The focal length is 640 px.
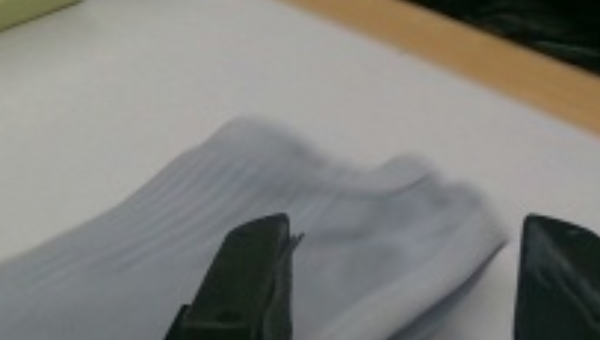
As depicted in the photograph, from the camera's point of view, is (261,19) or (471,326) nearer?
(471,326)

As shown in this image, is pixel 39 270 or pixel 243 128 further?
pixel 243 128

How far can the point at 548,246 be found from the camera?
0.088 m

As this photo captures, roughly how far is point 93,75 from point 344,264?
0.202 m

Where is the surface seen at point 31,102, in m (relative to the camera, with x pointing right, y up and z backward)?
(-0.138, 0.034, -0.347)

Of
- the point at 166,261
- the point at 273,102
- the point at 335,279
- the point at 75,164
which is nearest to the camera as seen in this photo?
the point at 335,279

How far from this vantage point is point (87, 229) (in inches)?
10.79

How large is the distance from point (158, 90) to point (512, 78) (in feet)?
0.732

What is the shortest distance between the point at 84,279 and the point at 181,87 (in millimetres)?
140

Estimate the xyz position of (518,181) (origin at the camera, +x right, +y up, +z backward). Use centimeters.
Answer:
(10.6, -0.6, -30.4)

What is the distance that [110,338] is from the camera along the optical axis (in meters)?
0.229

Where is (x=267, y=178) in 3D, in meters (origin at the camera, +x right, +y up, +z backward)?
(-0.014, -0.005, -0.295)

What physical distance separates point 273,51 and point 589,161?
0.628 feet

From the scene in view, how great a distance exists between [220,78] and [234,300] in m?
0.303

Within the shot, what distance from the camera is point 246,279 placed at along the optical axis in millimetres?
81

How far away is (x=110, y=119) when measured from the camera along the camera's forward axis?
337mm

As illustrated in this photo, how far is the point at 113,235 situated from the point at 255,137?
84 mm

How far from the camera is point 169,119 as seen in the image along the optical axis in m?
0.338

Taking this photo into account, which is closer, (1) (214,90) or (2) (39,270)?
(2) (39,270)

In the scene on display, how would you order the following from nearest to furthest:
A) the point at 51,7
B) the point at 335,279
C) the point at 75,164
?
the point at 335,279 < the point at 75,164 < the point at 51,7

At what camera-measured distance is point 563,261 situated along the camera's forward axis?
83 millimetres

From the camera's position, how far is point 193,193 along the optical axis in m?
0.292

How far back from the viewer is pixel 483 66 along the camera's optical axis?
42.8 centimetres
